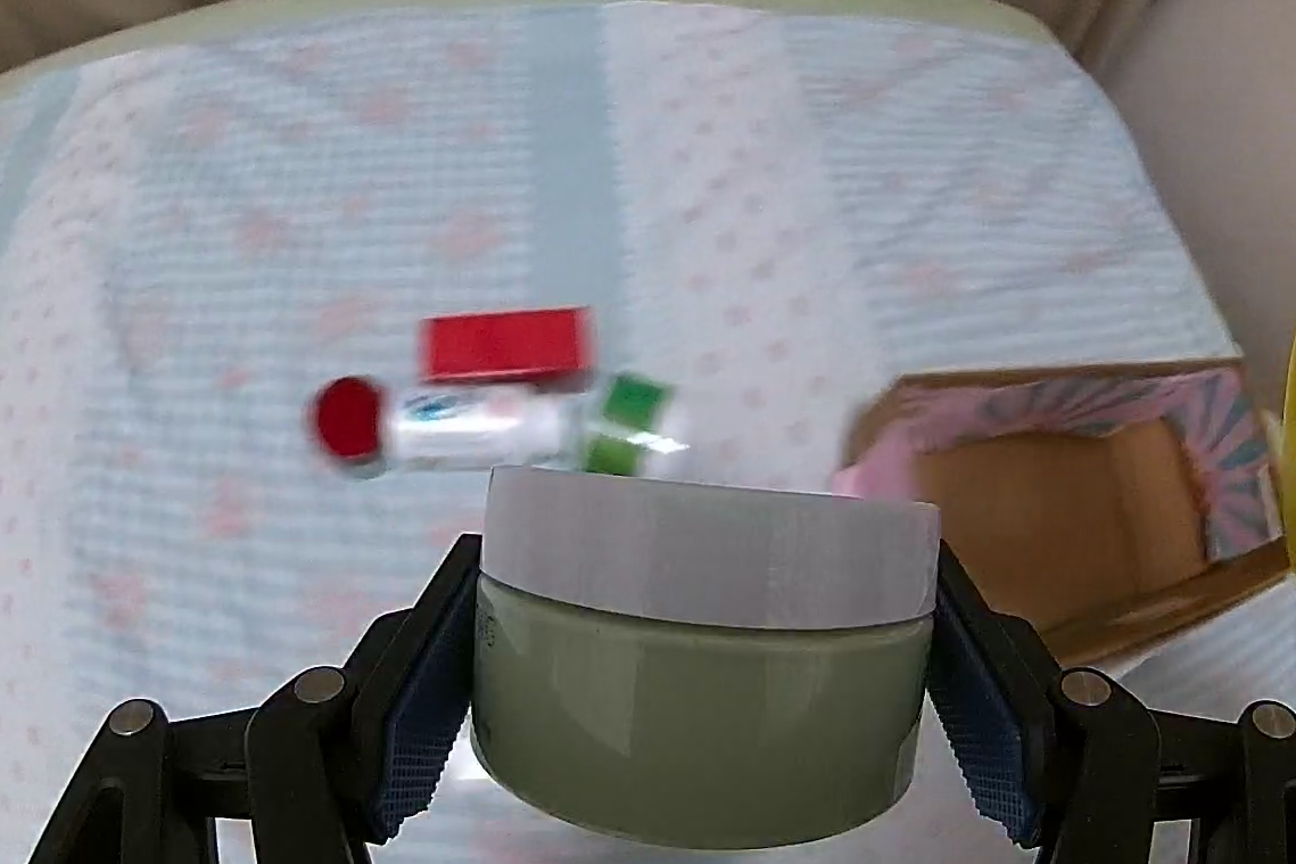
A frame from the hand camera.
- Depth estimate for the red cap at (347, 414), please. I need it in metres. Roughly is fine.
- Roughly 0.38 m.
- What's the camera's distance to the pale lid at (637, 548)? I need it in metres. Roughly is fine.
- About 0.07 m from the camera.
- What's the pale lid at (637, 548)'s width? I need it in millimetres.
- I'd say 15 mm.
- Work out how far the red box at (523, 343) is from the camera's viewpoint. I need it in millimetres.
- Somewhere near 413 mm.
